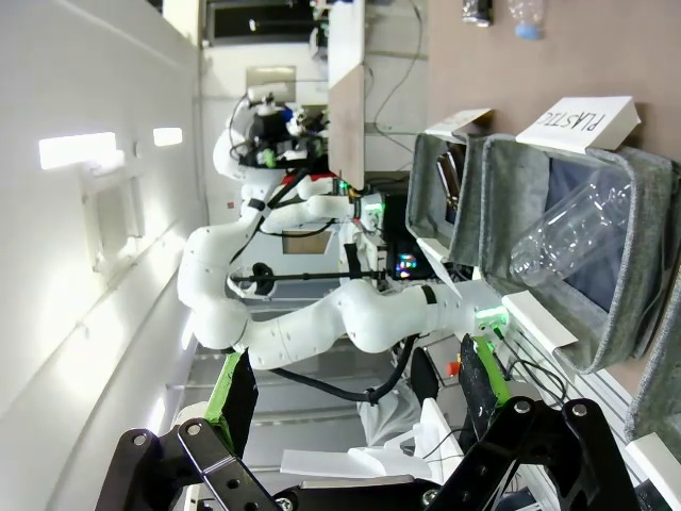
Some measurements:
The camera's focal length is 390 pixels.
Tell me how far into the scene the surface at 79,296 sits, measured from the camera.
Options: 2.09 metres | 1.23 metres
Answer: 2.09 metres
Find the depth of the surface at 84,256.
Options: 2.19 metres | 3.44 metres | 1.40 metres | 5.41 metres
Answer: 2.19 metres
Give me the range from the camera to the surface at 183,87.
Options: 2.13 metres | 4.35 metres
Answer: 4.35 metres
